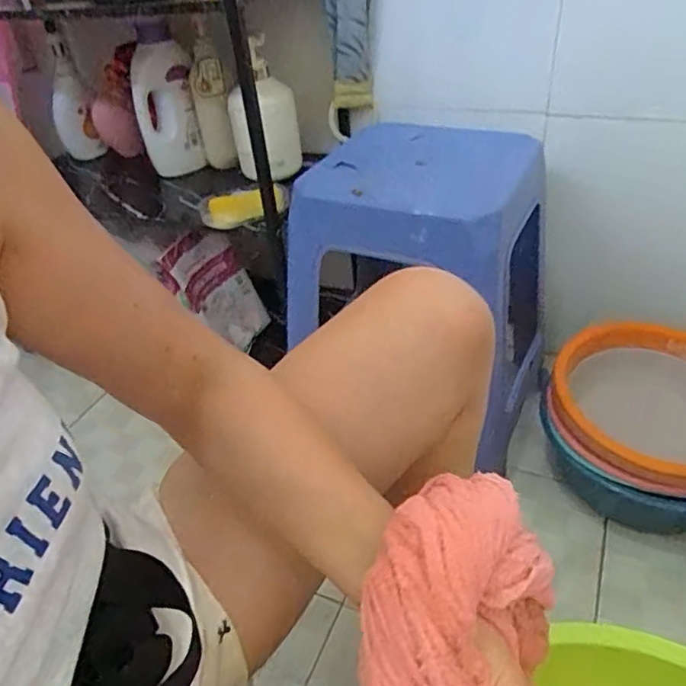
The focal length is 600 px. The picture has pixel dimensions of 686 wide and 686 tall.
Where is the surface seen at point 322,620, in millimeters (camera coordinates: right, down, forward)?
(-26, 358, 772)

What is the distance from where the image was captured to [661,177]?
1.140 metres

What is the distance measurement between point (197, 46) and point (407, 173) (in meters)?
0.381

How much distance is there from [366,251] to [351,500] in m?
0.392

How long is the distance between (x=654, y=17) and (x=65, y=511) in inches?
41.34

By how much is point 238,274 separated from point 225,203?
22.5 centimetres

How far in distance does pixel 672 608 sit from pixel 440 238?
536 millimetres

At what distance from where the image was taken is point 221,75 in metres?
0.878

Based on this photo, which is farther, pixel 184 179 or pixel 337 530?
pixel 184 179

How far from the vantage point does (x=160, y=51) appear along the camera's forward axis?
2.925ft

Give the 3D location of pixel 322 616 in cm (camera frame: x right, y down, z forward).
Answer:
(-2.7, 35.5, 77.5)

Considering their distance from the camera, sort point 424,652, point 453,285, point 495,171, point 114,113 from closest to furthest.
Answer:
point 424,652
point 453,285
point 495,171
point 114,113

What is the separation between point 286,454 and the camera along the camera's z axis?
0.390m

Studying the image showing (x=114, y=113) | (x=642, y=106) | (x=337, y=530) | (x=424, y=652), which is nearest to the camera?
(x=424, y=652)

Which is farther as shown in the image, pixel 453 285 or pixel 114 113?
pixel 114 113

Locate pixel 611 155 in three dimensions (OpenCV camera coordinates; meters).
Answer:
(0.504, -0.352, 1.119)

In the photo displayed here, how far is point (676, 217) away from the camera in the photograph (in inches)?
46.94

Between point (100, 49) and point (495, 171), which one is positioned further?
point (100, 49)

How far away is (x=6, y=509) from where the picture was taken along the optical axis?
0.802 feet

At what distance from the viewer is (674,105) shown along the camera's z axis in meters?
1.027

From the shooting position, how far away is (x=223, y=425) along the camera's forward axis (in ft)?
1.286

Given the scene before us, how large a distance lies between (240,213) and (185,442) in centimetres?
50.1

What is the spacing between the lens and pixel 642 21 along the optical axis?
35.93 inches
